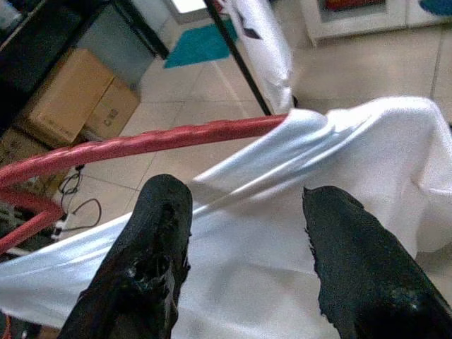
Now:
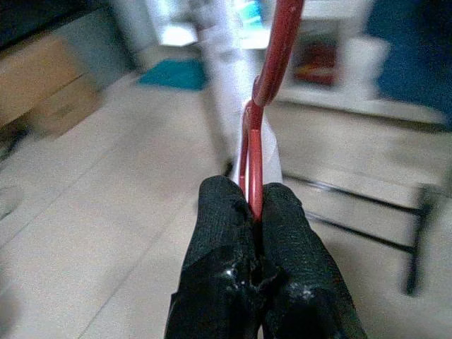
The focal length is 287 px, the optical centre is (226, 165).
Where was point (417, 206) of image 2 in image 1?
out of view
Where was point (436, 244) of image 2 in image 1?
out of view
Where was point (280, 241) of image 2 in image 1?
on the gripper
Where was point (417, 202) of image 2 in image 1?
out of view
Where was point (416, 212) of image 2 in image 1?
out of view
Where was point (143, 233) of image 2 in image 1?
hidden
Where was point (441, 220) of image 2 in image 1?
out of view
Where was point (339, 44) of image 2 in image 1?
out of view
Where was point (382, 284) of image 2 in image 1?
out of view
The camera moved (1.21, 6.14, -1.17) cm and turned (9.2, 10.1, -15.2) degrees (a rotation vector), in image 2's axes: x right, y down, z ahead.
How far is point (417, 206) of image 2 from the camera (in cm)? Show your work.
Same point in image 1: out of view, so can't triangulate
Depth ≈ 90.2 cm
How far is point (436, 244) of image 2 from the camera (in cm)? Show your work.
Same point in image 1: out of view, so can't triangulate
Depth ≈ 82.7 cm
